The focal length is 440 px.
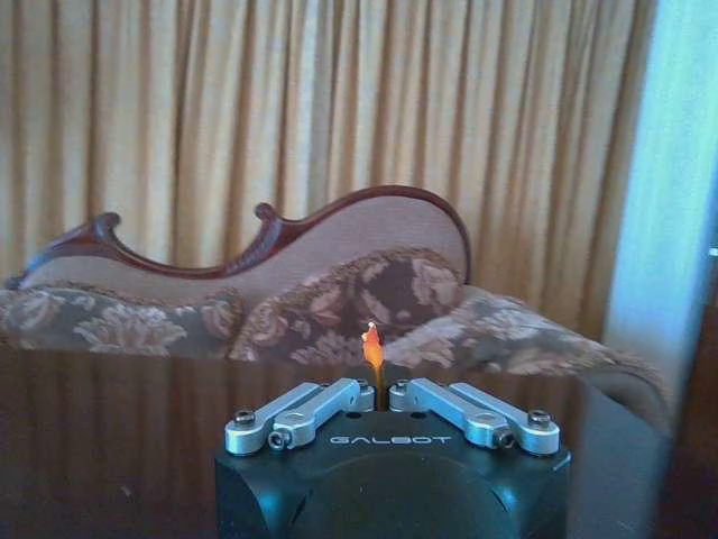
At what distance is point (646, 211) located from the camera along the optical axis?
5.847 feet

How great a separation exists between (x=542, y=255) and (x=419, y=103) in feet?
3.275

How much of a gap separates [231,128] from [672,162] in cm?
186.8

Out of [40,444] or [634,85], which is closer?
[40,444]

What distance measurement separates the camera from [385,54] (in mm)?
2120

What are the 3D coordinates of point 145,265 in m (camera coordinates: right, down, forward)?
(-0.777, -0.026, 1.627)

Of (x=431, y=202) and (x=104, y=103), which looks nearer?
(x=431, y=202)

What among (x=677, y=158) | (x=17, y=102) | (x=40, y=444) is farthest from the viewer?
(x=17, y=102)

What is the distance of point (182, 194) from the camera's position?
2117 millimetres

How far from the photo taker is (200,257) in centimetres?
218.3

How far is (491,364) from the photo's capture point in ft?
3.486

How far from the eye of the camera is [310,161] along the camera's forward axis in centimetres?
210.2

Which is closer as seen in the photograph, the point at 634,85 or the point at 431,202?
the point at 431,202

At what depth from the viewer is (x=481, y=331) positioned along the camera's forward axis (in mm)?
1149

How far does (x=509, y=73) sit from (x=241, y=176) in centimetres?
143.3

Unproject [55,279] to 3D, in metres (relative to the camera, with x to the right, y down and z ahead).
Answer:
(-1.039, 0.022, 1.514)

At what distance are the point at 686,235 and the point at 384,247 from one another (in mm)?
1096

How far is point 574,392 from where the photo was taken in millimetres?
503

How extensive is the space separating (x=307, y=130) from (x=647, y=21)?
180.1 centimetres

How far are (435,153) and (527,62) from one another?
64.8cm

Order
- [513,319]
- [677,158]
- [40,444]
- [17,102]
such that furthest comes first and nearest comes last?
1. [17,102]
2. [677,158]
3. [513,319]
4. [40,444]

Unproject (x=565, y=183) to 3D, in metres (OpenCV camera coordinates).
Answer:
(1.125, -0.473, 2.323)

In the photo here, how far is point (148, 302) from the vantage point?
4.796ft
